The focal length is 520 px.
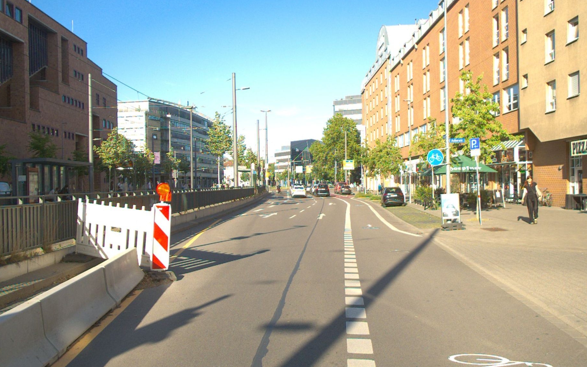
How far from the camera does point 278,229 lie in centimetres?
1992

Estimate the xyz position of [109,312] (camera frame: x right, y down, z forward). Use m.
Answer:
(-2.18, 1.45, 6.19)

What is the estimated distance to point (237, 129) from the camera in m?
41.3

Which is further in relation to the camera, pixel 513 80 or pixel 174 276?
pixel 513 80

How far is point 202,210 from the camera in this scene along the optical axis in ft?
80.8

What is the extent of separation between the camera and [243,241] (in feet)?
48.9

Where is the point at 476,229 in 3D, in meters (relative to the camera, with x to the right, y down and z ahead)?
(6.46, 1.57, 18.29)

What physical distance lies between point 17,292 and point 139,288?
161 centimetres

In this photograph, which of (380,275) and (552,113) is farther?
(552,113)

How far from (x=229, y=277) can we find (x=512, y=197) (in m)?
32.9

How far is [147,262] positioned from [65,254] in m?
1.93

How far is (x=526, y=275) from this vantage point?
9.10 meters

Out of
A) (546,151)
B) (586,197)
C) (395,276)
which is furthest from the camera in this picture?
(546,151)

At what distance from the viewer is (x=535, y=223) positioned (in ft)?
64.0

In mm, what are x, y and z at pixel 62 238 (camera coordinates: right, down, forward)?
(-4368, 988, 9916)

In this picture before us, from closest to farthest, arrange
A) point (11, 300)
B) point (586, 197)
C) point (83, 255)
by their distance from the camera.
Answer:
point (11, 300) → point (83, 255) → point (586, 197)

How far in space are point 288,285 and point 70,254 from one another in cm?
447

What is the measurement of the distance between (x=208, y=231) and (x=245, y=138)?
3022 cm

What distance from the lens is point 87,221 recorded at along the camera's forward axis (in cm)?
970

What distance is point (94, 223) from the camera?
9.62 meters

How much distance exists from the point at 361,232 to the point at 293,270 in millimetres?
9390

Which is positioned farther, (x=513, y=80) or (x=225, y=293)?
(x=513, y=80)

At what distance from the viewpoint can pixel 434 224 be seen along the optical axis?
2267cm
